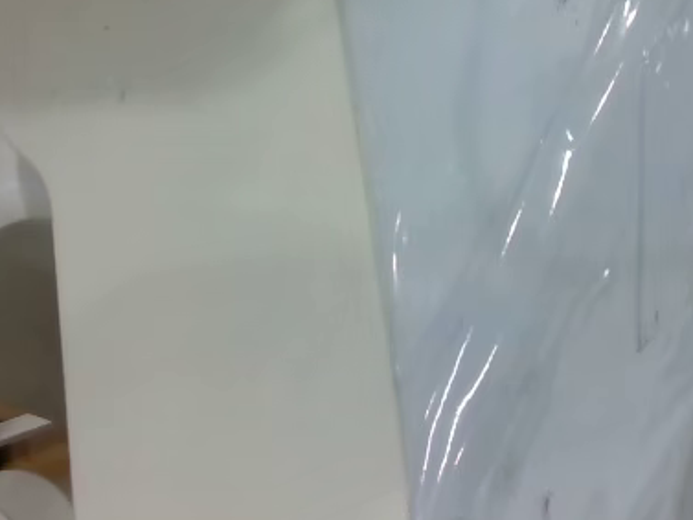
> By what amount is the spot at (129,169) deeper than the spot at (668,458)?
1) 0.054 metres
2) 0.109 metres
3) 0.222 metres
2
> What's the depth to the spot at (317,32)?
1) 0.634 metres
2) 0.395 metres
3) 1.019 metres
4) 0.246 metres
2
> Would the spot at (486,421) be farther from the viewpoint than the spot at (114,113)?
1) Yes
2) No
2
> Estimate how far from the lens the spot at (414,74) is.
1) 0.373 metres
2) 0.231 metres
1
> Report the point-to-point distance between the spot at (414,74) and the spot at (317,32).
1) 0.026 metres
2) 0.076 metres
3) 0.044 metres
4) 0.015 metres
3
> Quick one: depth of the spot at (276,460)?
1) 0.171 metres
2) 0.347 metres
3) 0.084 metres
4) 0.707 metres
2
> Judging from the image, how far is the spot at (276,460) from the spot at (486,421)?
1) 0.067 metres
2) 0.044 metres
1
